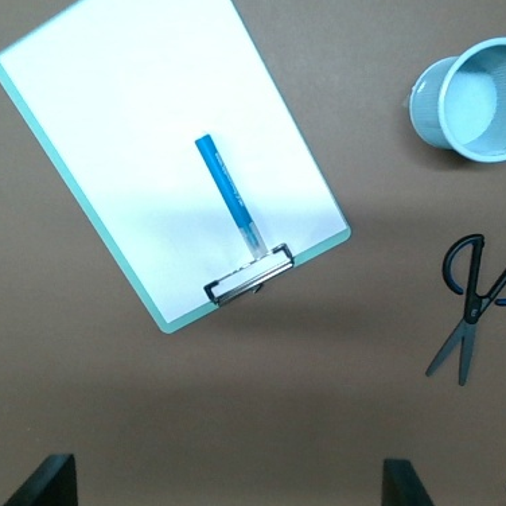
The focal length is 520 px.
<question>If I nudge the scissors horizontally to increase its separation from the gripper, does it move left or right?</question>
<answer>right</answer>
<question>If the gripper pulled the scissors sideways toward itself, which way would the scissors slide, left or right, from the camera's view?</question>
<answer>left</answer>
